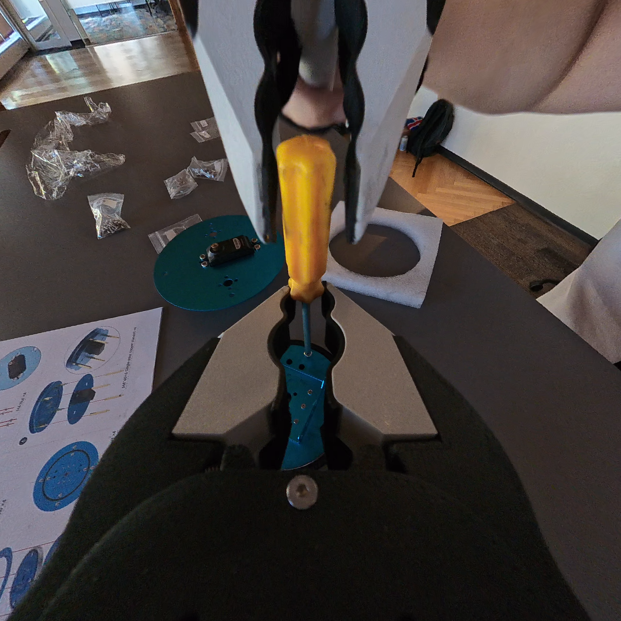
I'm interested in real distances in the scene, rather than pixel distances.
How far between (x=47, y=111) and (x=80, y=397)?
0.79 m

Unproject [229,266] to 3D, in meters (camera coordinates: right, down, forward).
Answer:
(-0.073, -0.039, 0.233)

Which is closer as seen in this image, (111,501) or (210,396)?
(111,501)

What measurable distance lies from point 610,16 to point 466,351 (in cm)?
26.1

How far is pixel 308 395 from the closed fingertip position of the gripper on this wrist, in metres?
0.07

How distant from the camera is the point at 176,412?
69mm

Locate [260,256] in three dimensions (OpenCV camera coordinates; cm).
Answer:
(-4.6, -4.9, 23.7)

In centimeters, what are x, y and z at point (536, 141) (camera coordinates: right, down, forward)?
(161.9, -121.4, 186.7)

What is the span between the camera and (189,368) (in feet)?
0.27

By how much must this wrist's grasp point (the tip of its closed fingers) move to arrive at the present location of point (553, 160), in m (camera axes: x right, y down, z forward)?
(1.693, -1.030, 1.662)

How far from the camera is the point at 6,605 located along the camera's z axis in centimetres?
14.0

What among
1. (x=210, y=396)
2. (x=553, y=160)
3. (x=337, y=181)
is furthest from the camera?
(x=553, y=160)

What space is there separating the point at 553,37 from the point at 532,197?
98.04 inches

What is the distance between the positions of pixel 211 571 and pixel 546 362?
0.812ft

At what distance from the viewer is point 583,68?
0.21 m

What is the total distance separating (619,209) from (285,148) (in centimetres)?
252.9

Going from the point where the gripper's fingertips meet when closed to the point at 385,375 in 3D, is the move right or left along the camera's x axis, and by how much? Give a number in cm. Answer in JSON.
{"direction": "right", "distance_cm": 2.3}

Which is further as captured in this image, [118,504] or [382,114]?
[382,114]

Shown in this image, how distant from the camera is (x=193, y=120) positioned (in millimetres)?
511

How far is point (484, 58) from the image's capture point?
20.2cm

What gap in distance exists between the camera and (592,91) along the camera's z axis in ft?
0.71

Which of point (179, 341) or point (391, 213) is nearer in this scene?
point (179, 341)

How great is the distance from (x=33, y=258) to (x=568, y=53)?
0.55m

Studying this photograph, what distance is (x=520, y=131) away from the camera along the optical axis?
1.93 m

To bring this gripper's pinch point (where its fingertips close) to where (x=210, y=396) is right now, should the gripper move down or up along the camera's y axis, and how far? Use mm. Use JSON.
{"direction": "down", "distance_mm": 39}

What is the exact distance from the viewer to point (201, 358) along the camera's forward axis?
86 mm

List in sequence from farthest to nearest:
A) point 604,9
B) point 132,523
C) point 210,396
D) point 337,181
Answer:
point 337,181 > point 604,9 > point 210,396 > point 132,523
